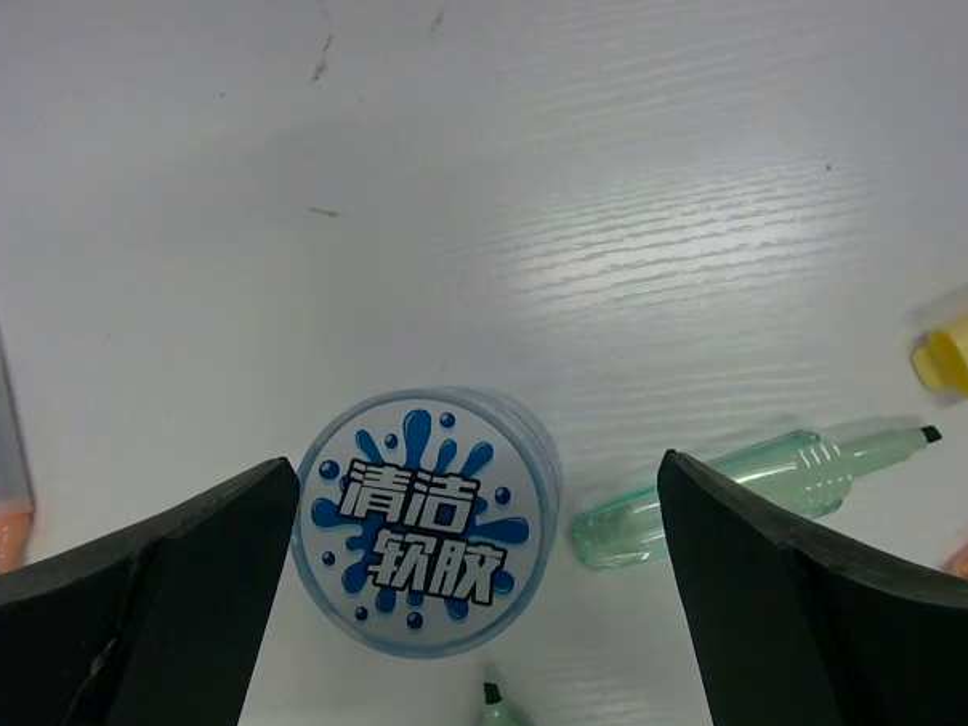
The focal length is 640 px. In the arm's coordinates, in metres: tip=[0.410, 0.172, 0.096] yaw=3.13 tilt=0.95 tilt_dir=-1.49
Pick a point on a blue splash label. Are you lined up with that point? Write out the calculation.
Blue splash label: at (422, 544)
Spot straight below the gripper: (476, 470)
Error right in the picture ≈ -0.013 m
Error up in the picture ≈ -0.016 m
Picture right, in the arm's axes = (cos(yaw), sin(yaw)) = (cos(3.13), sin(3.13)) = (-1.000, 0.012)
Picture up, in the arm's axes = (-sin(yaw), cos(yaw)) = (-0.012, -1.000)
Move = error right × picture right + error up × picture up = -0.013 × (-1.000, 0.012) + (-0.016) × (-0.012, -1.000) = (0.013, 0.016) m
Target = tip + move = (0.410, 0.172) + (0.013, 0.016) = (0.423, 0.188) m
Distance to move = √(0.013² + 0.016²) = 0.021 m
Lined up (within 0.02 m)? 0.021 ≥ 0.02, so no
